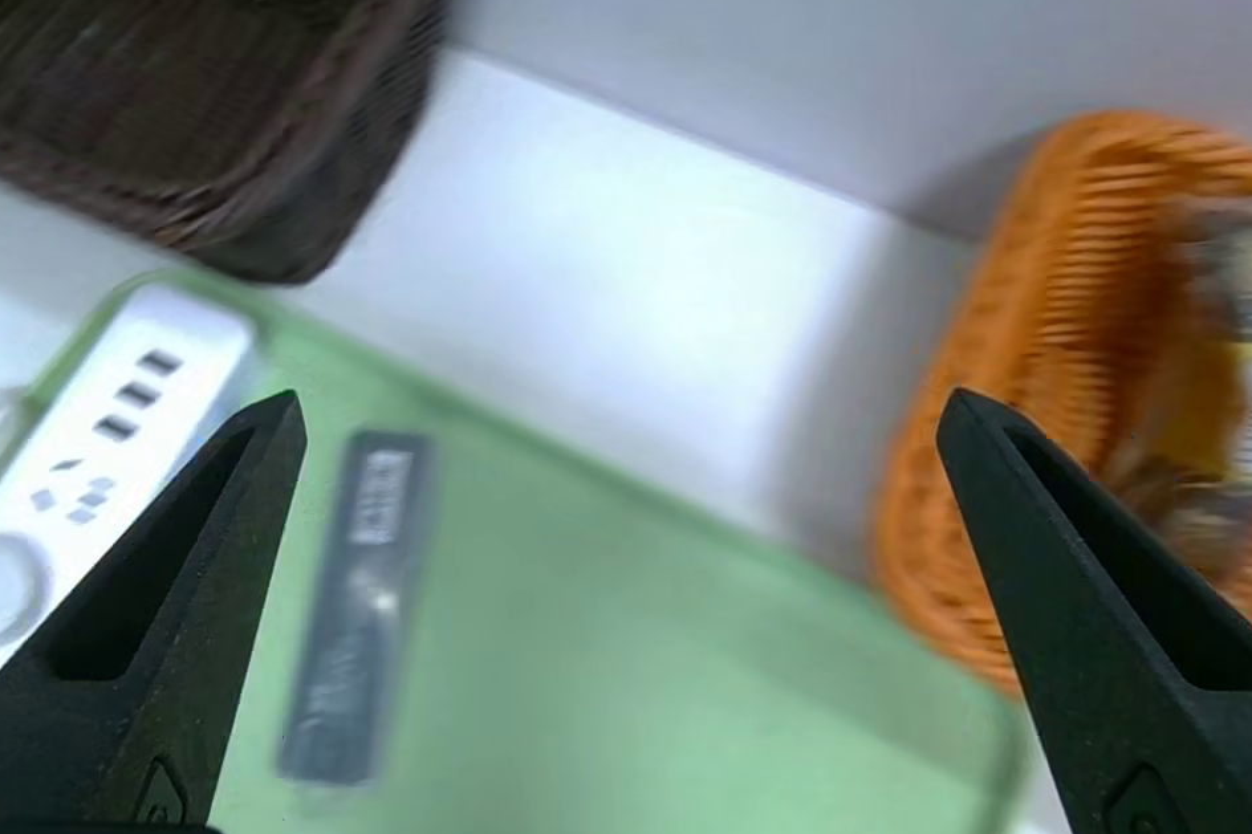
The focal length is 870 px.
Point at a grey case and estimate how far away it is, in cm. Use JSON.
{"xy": [358, 595], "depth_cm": 30.5}
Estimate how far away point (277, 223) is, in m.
0.296
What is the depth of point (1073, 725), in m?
0.093
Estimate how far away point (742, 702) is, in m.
0.294
